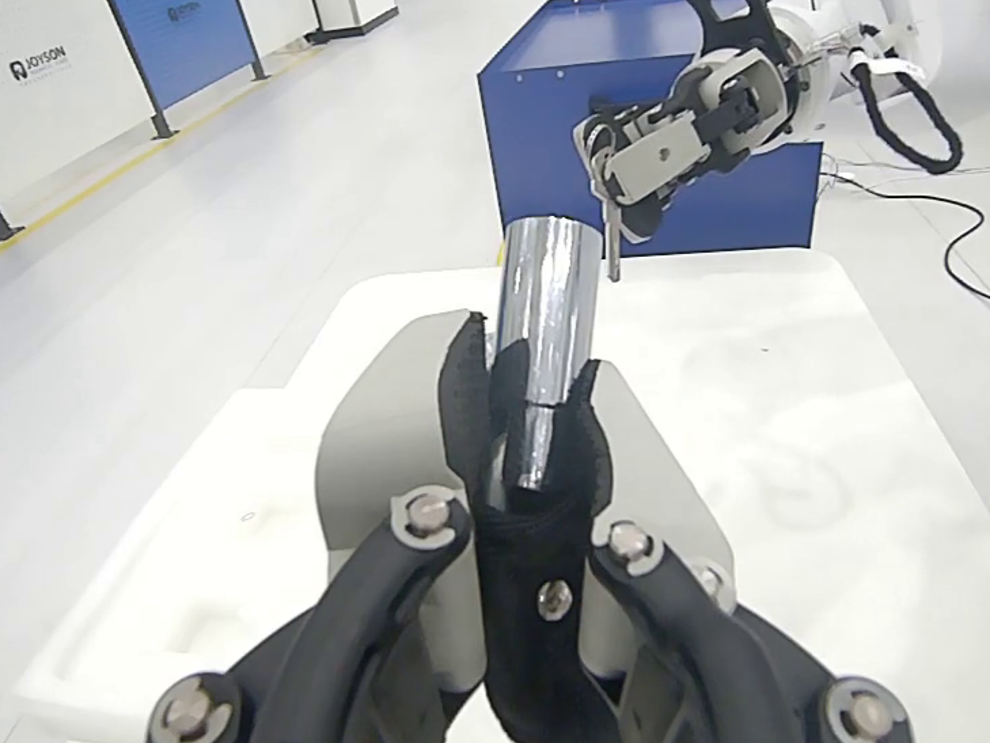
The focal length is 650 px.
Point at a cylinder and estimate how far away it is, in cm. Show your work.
Pixel: (552, 265)
Edge pixels: (531, 489), (556, 217)
Size in pixels = sqrt((556 - 531)**2 + (489 - 217)**2) = 273 px
True size ~ 5.6 cm
Depth = focal length * true size / size in pixels = 650 * 5.6 / 273 = 13.3 cm
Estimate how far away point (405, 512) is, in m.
0.10
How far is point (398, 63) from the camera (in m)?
5.05
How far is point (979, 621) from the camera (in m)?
0.38
